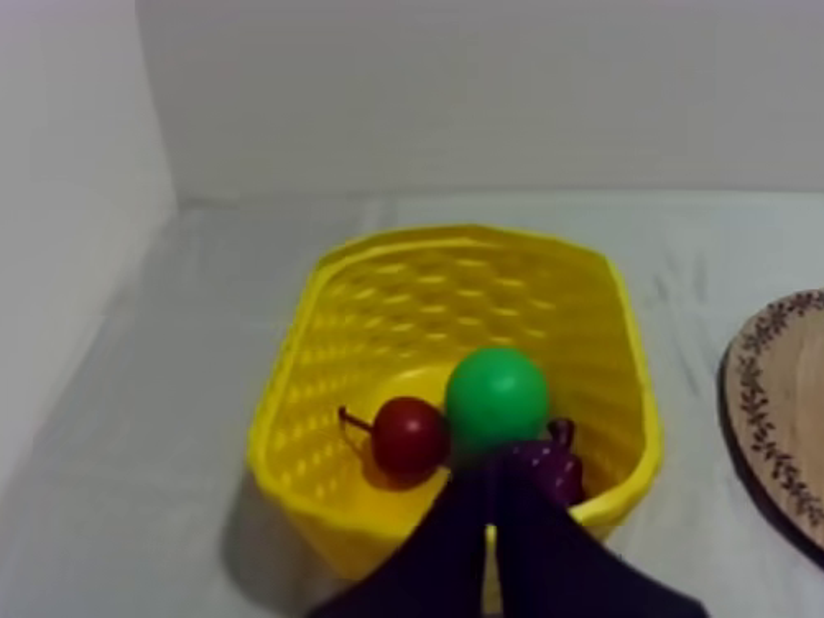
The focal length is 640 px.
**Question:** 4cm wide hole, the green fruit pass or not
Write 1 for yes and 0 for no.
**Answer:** 0

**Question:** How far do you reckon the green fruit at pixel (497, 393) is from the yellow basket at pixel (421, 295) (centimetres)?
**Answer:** 9.9cm.

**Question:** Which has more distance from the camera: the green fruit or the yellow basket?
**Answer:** The yellow basket.

